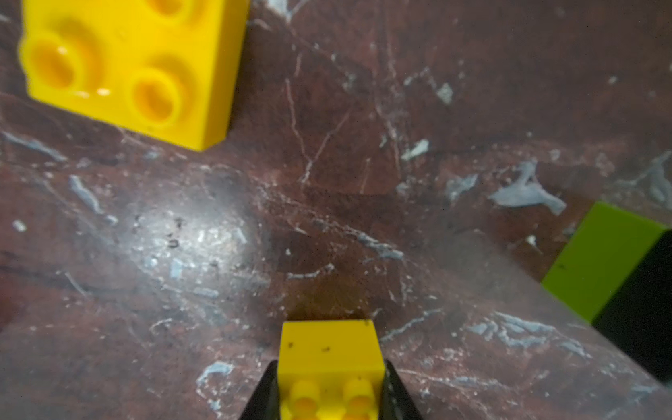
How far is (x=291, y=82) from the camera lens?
7.0 centimetres

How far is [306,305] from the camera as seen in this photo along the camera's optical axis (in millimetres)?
95

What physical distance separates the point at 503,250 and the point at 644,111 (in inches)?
2.05

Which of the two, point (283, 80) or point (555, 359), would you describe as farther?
point (555, 359)

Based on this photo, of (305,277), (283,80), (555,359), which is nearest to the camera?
(283,80)

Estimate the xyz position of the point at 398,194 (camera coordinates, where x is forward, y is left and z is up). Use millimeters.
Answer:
(84, -19, 4)

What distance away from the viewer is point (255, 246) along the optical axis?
85 mm

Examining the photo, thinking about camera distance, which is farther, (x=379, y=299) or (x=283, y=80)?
(x=379, y=299)

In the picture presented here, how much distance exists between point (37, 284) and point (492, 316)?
0.16m

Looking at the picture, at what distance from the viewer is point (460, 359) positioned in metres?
0.11

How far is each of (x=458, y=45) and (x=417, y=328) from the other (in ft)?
0.29

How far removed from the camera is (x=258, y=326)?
9.6 centimetres

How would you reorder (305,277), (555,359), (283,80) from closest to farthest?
(283,80) → (305,277) → (555,359)

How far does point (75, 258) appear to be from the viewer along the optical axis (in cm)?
8.1

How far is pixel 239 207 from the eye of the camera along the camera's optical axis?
80 millimetres

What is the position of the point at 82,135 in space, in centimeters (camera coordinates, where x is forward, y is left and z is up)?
(7.0, 6.7, 1.8)

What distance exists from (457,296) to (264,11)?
10.1 cm

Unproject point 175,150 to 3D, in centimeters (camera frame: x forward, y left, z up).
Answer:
(7.3, 4.4, 1.5)

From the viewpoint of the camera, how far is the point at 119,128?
0.07 metres

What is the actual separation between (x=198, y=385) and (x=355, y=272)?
0.252 ft

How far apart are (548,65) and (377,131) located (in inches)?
1.87

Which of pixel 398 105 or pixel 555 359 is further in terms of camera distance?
pixel 555 359

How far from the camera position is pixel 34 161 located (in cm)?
7.1
